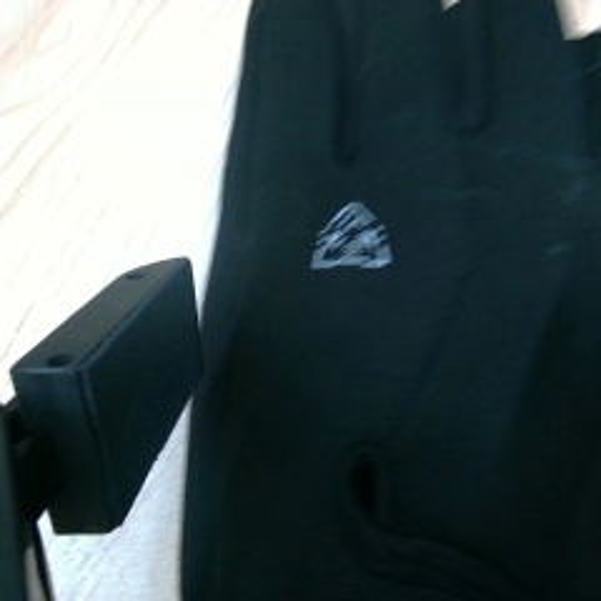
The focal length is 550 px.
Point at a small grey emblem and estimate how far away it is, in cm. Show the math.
Position in the image: (349, 236)
Opposite edges: (319, 235), (386, 235)
Size in the image = 386 - 319 = 67 px
Actual size: about 1.7 cm
Distance = focal length * actual size / size in the image = 550 * 1.7 / 67 = 14.0 cm
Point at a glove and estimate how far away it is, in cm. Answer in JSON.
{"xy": [441, 311], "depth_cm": 13.0}
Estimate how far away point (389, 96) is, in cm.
15.7
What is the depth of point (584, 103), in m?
0.156
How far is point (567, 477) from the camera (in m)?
0.113
